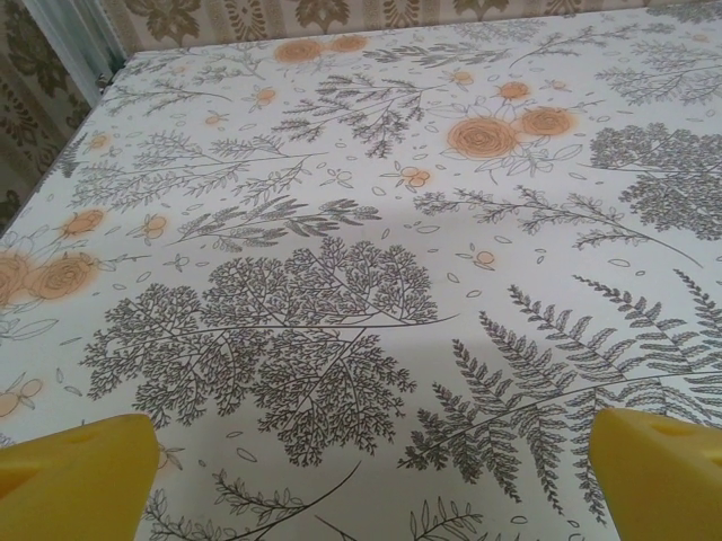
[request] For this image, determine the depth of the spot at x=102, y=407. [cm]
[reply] That's 17.6 cm.
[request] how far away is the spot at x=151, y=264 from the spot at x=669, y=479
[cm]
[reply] Roughly 22.2 cm in a straight line.
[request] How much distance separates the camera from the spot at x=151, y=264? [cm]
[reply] I'd say 22.2 cm.
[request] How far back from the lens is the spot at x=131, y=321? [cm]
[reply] It's about 20.1 cm away.
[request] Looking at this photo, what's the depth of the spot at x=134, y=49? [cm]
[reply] It's about 41.9 cm away.
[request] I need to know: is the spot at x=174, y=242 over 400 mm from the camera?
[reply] no
